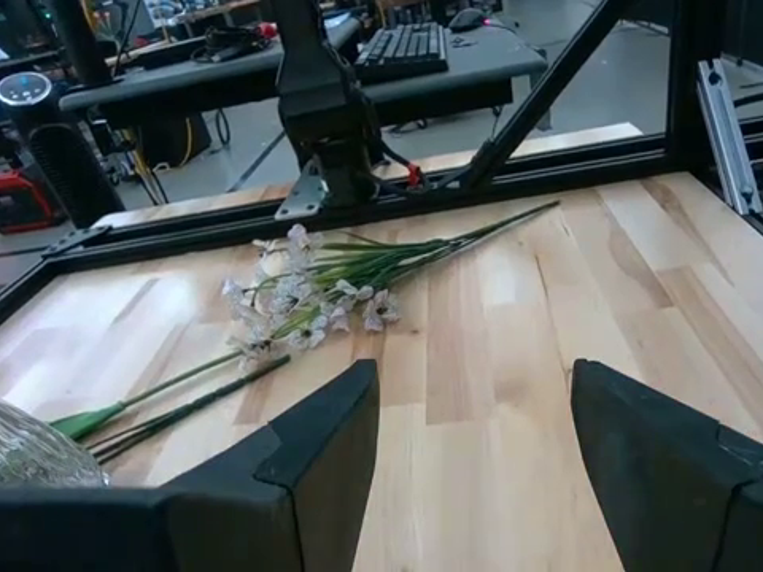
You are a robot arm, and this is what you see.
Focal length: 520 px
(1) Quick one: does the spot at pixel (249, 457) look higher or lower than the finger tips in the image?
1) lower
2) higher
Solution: 1)
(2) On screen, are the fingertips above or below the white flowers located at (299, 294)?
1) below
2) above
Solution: 1)
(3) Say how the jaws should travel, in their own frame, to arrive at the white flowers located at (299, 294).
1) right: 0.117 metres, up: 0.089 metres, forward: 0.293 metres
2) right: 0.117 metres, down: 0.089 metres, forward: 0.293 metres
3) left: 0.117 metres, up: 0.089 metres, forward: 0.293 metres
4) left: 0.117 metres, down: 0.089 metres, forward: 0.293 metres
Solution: 4)
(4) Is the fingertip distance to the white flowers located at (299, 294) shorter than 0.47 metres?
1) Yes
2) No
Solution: 1)
